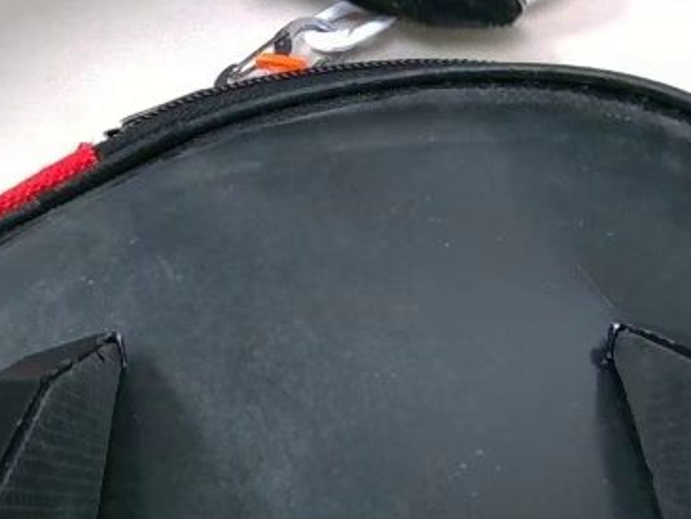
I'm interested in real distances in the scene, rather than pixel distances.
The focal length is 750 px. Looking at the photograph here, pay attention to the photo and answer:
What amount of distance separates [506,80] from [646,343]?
5.2cm

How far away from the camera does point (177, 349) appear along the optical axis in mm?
103

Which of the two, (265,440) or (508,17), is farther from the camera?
(508,17)

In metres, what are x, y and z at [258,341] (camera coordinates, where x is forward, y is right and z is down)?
(0.105, -0.012, 0.012)

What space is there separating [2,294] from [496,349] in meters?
0.070

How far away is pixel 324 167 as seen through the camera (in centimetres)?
11.7

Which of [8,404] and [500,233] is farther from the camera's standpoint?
[500,233]

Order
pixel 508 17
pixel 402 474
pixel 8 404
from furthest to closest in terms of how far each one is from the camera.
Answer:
pixel 508 17 → pixel 402 474 → pixel 8 404

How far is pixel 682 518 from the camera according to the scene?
0.085 meters

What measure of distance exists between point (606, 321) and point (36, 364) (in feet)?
0.253

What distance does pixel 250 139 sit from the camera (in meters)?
0.118

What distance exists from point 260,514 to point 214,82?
0.279 feet

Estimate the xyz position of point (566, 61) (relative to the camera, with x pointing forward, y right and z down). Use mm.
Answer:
(153, 43, -39)

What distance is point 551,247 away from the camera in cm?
11.5

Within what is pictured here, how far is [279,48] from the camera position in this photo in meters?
0.149

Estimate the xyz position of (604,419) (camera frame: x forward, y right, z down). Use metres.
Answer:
(0.102, 0.034, 0.021)

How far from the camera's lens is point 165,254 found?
108mm

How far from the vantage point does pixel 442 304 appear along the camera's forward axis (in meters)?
0.110

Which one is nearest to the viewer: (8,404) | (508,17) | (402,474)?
(8,404)

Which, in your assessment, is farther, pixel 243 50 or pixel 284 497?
pixel 243 50

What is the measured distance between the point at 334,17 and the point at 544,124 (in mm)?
50

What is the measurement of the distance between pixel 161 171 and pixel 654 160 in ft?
0.254

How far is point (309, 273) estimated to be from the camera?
110 mm
